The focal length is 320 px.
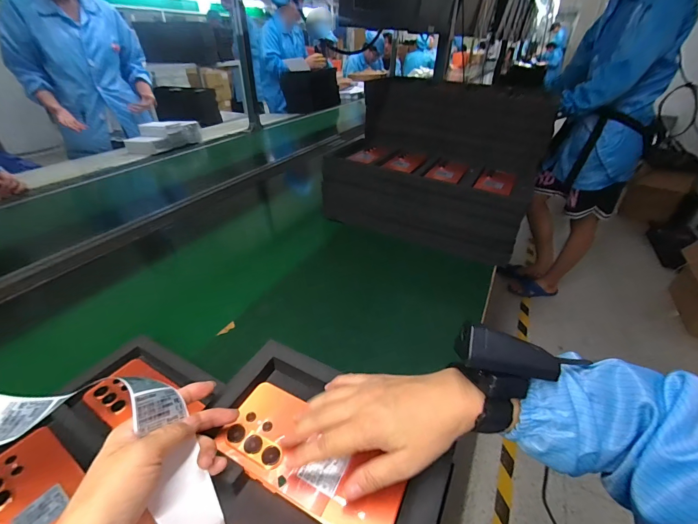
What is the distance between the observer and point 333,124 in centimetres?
250.0

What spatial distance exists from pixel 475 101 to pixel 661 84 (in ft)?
2.258

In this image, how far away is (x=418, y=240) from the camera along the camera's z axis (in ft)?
2.789

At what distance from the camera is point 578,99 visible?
113.7 centimetres

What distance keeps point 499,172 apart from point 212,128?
140.6 centimetres

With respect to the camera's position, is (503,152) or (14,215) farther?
(14,215)

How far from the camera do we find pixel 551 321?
1.586 m

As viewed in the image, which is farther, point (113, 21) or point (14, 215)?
point (113, 21)

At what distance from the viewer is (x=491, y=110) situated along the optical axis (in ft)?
2.734

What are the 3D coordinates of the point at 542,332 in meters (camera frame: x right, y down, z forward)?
(0.930, 0.338, 1.554)

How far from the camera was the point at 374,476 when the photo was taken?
0.246m

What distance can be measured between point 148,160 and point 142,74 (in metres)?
0.576

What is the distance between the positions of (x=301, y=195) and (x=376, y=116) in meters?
1.247

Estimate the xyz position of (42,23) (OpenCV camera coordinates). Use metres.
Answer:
(-1.174, -0.910, 1.237)

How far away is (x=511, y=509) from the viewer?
0.971 m

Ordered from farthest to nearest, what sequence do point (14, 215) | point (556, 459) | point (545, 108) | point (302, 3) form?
point (302, 3) → point (14, 215) → point (545, 108) → point (556, 459)

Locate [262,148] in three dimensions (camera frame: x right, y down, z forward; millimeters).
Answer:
(-491, -646, 1843)

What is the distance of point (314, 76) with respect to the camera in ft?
7.099

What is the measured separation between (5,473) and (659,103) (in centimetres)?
182.4

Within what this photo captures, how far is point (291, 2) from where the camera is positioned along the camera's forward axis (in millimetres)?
2103

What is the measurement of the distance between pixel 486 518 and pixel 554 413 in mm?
983

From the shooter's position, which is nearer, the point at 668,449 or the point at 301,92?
the point at 668,449

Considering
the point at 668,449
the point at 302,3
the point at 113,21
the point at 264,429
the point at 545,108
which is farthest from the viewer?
the point at 302,3
